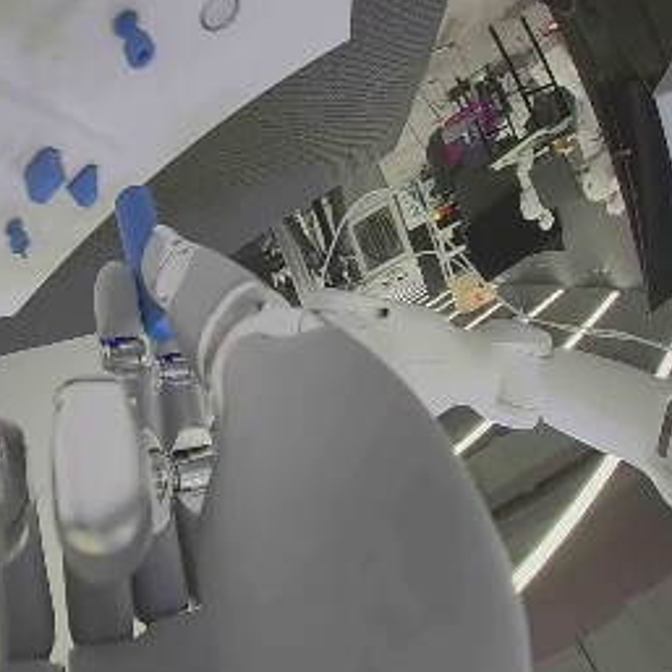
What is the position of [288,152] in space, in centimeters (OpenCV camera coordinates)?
(-4.9, -17.5, 40.0)

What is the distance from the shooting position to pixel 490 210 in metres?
2.862

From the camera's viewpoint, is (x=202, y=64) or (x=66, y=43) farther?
(x=202, y=64)

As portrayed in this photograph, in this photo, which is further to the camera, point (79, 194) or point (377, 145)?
point (377, 145)

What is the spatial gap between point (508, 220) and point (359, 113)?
2.975m

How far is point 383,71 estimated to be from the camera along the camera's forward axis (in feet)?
1.105

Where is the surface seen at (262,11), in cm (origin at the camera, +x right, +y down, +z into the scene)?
(-3.3, -15.2, 17.3)

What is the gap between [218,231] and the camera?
515 millimetres

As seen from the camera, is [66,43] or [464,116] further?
[464,116]

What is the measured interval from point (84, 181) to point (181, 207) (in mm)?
187

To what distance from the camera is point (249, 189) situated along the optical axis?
437mm

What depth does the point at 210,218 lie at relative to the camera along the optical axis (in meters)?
0.448

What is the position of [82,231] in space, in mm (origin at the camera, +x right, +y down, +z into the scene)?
(-223, -84, 259)

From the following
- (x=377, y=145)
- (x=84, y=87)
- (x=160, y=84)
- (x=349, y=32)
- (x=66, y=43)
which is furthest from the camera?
(x=377, y=145)

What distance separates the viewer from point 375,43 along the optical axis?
11.05 inches

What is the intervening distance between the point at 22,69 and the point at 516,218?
133.82 inches

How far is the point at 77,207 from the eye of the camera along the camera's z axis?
22.1 centimetres

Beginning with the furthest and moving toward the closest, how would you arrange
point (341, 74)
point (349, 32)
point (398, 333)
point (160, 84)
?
point (398, 333), point (341, 74), point (349, 32), point (160, 84)

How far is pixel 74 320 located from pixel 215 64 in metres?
0.434

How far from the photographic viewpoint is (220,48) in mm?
180

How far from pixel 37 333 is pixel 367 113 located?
507 mm

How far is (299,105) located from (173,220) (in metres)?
0.183

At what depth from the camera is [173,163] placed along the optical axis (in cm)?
27.4
